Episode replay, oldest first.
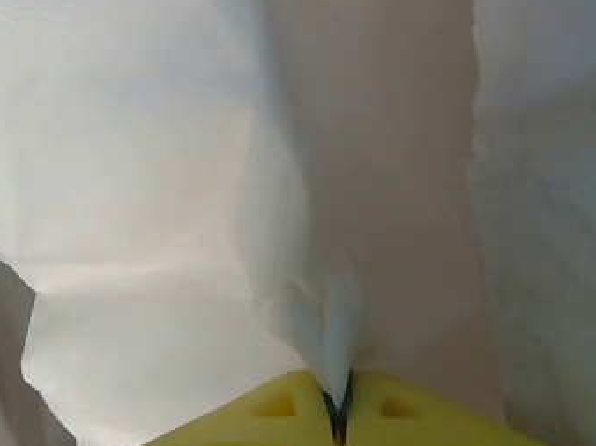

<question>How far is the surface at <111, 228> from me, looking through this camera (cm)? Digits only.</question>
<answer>12.0</answer>
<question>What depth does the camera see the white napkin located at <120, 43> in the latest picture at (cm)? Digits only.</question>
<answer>10.6</answer>
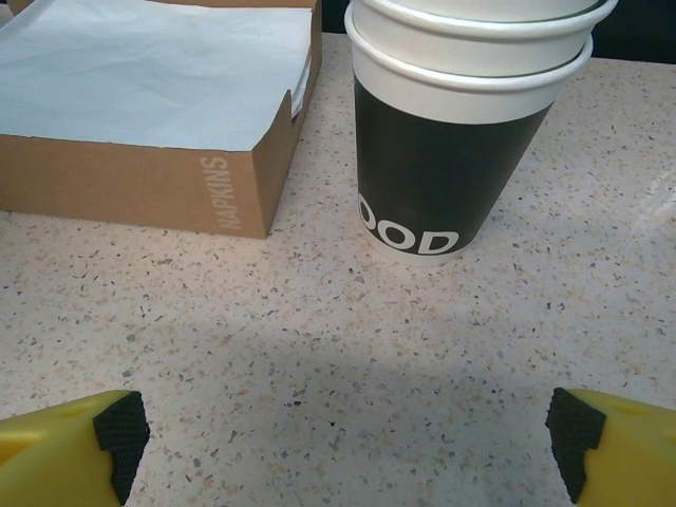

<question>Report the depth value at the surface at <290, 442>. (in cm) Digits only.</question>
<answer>16.1</answer>
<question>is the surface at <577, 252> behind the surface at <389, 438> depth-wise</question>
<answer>Yep</answer>
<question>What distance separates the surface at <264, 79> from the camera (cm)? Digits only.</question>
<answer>25.4</answer>
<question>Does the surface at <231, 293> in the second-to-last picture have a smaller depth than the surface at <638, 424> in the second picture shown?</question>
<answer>Nope</answer>
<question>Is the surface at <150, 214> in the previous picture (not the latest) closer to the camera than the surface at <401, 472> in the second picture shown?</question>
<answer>Yep</answer>
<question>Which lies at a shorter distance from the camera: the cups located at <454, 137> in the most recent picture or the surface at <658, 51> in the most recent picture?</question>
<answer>cups located at <454, 137> in the most recent picture</answer>
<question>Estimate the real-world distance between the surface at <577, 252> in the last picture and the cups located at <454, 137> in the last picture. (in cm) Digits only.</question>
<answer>12.8</answer>
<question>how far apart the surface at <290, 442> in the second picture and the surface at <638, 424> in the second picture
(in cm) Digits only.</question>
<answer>12.3</answer>
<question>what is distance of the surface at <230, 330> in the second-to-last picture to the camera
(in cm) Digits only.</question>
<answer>11.6</answer>
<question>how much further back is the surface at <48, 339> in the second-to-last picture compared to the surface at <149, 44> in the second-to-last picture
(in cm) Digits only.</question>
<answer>2.5</answer>
